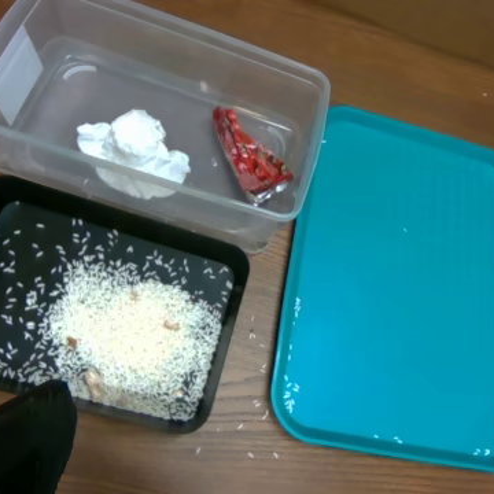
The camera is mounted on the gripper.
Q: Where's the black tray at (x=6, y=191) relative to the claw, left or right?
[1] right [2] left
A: 2
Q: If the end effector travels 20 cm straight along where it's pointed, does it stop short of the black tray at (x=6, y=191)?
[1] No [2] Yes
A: 2
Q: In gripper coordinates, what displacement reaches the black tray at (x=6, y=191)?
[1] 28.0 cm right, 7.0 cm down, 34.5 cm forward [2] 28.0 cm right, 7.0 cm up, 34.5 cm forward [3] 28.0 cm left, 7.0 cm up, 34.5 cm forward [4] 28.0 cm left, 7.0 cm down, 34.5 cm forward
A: 4
